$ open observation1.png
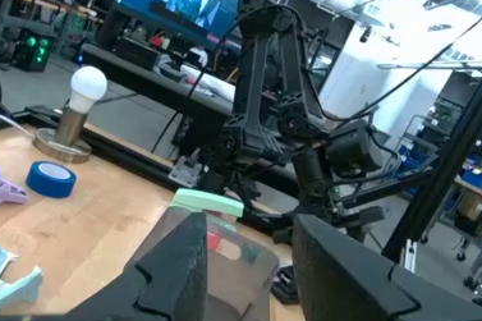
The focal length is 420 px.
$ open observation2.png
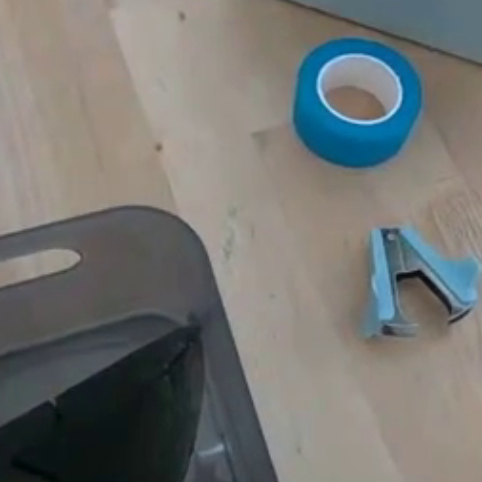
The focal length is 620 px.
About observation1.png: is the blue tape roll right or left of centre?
left
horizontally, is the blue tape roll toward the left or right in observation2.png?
right
